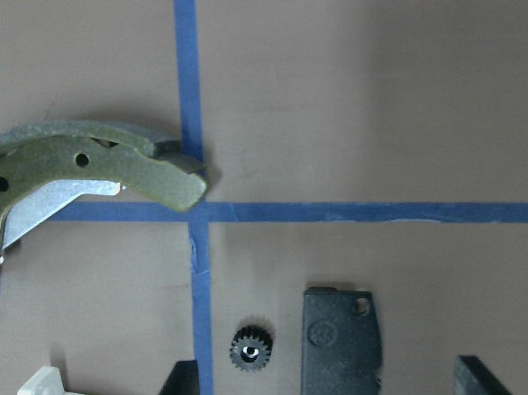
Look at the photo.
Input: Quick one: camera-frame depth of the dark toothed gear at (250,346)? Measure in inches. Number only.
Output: 8.5
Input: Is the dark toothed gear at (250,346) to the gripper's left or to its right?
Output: left
